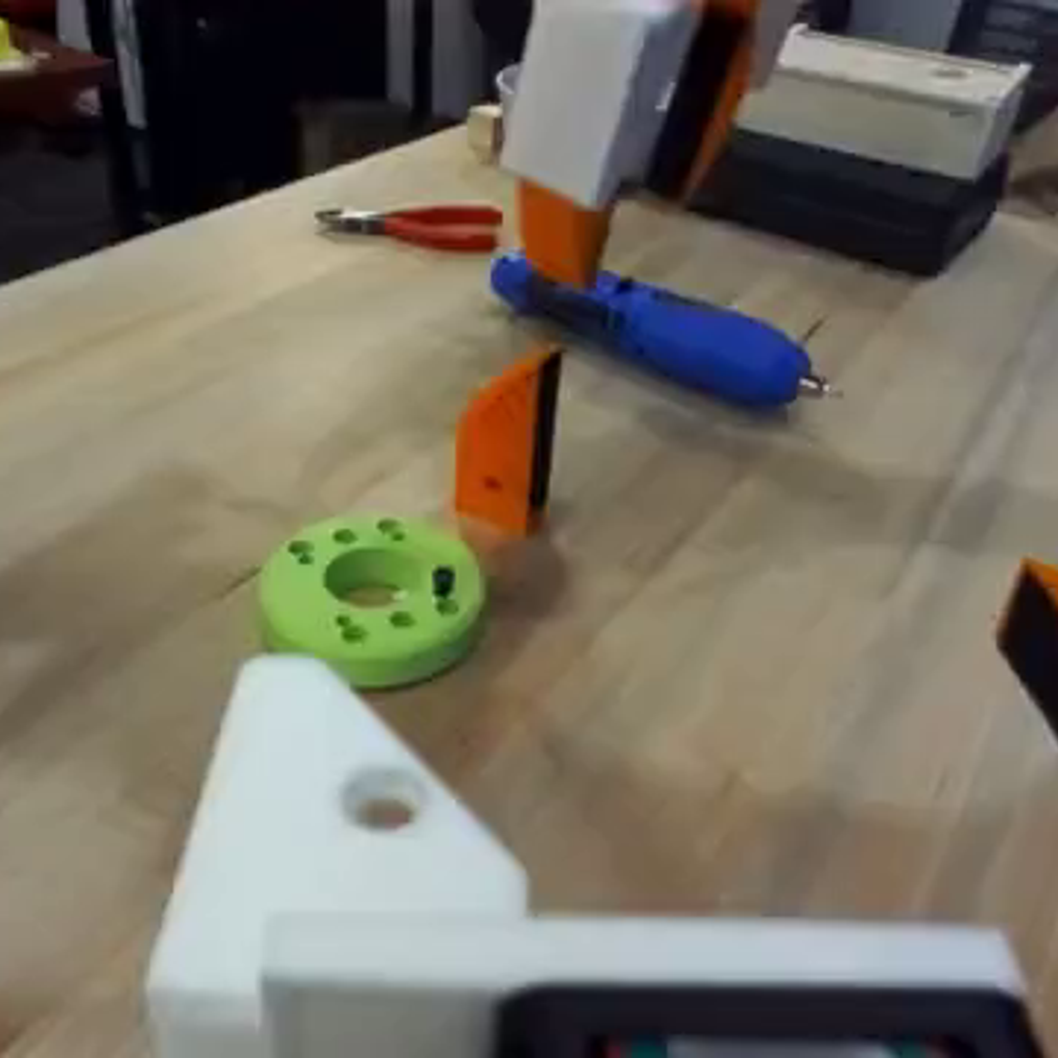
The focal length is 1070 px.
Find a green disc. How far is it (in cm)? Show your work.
Position in the image: (371, 589)
Opposite edges: (260, 601), (483, 601)
Span in the image = 483 - 260 = 223 px
Actual span: about 8.5 cm
Depth = focal length * actual span / span in the image = 1070 * 8.5 / 223 = 40.8 cm
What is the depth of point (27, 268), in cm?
298.2
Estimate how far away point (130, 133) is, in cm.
298.1
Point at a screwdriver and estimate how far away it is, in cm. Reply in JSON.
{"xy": [692, 339], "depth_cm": 58.3}
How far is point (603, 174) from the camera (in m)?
0.334
